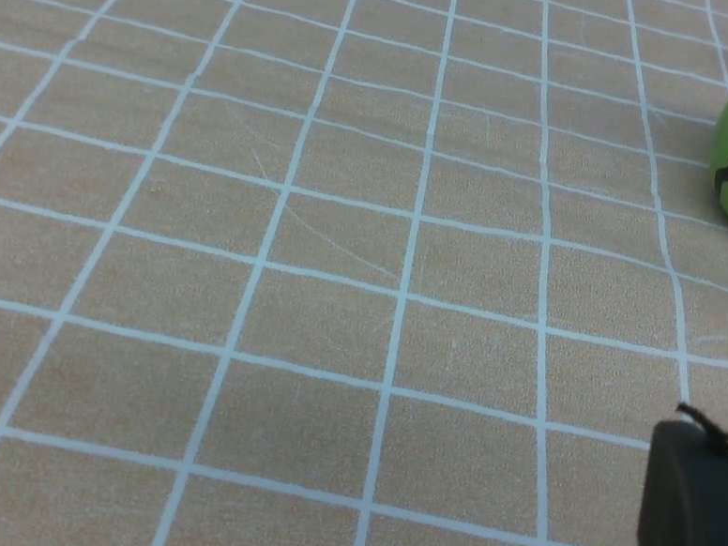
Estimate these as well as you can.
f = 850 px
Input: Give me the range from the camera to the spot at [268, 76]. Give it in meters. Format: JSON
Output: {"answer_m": 0.348}
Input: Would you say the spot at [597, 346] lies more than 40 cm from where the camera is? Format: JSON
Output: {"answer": false}
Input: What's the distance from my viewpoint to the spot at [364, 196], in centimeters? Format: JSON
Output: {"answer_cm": 30.8}
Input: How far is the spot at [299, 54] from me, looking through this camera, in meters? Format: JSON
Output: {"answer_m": 0.363}
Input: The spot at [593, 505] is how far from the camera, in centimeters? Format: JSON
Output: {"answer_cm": 23.9}
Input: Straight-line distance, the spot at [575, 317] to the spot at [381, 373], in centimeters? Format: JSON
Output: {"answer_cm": 7.5}
